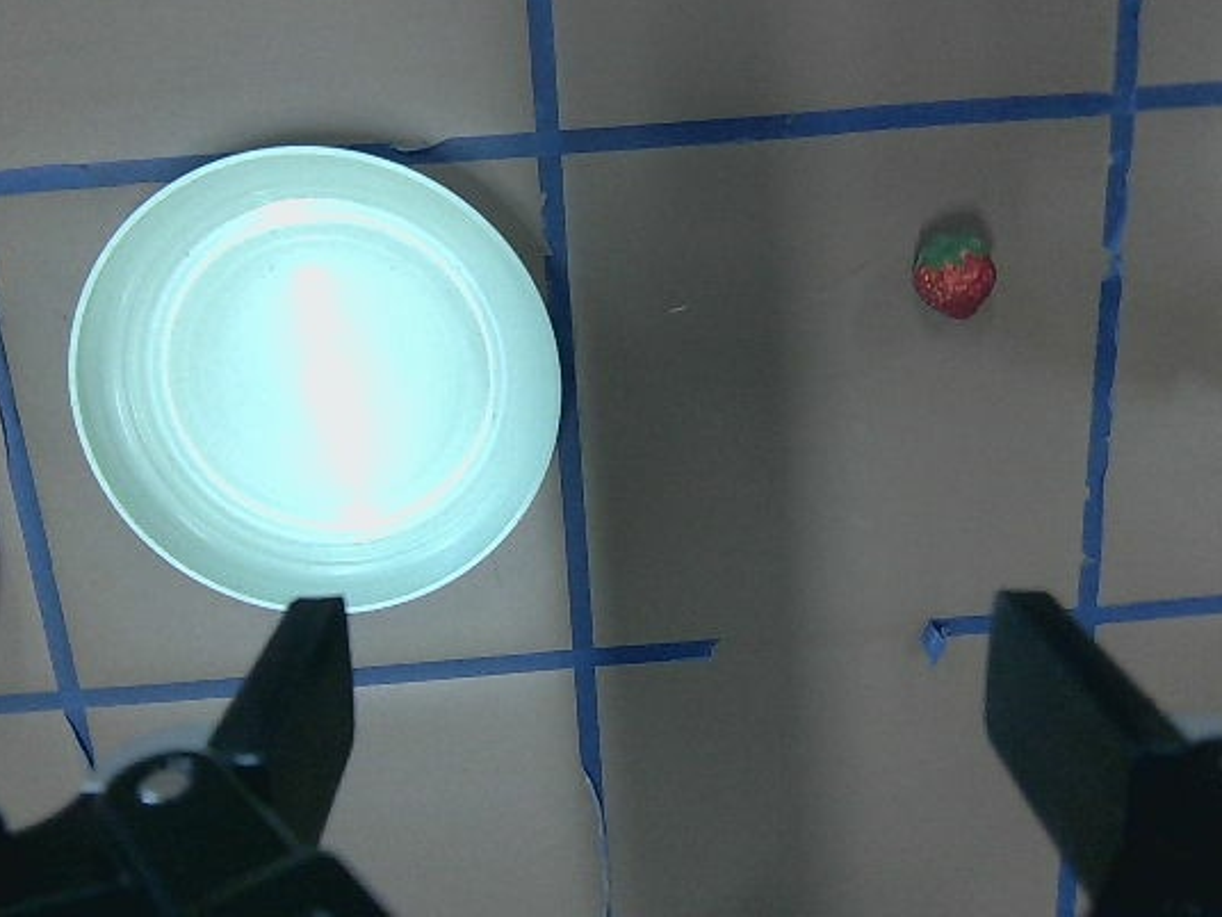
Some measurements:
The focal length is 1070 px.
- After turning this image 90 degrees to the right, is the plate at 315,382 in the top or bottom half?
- Top
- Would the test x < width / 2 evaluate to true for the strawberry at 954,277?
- No
